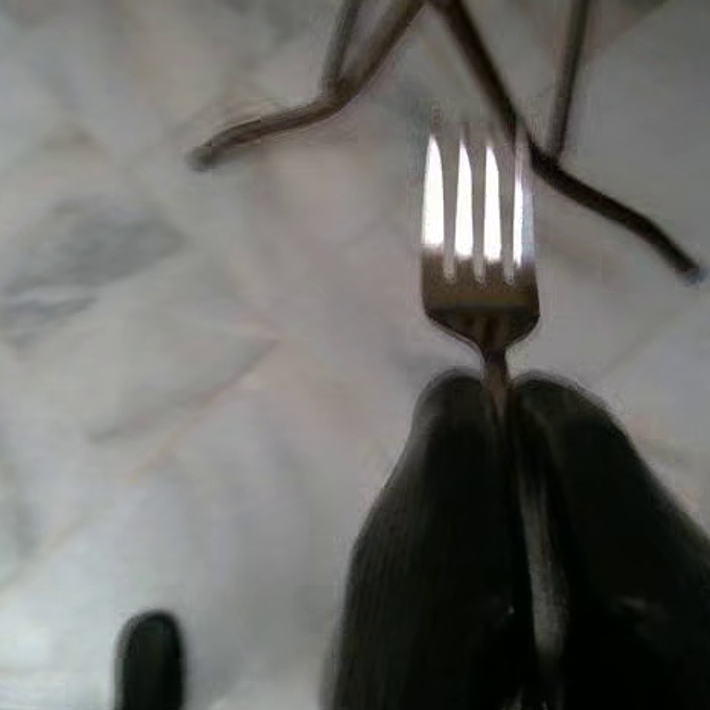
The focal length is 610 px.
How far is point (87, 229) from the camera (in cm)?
80.7
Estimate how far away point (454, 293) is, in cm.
11.1
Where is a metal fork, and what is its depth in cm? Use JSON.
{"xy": [479, 290], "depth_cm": 11.0}
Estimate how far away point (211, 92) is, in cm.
84.0
